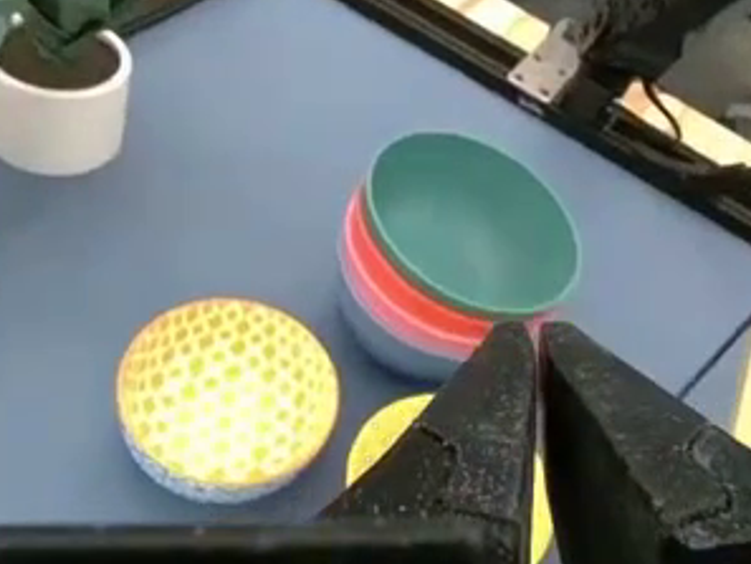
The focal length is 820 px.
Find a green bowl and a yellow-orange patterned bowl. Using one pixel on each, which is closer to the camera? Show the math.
Green bowl: at (471, 226), depth ≈ 58.8 cm
Yellow-orange patterned bowl: at (226, 378), depth ≈ 44.9 cm
Depths: 44.9 < 58.8
Answer: yellow-orange patterned bowl
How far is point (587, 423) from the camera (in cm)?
7.9
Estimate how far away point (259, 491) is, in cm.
42.1
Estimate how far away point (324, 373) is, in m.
0.477
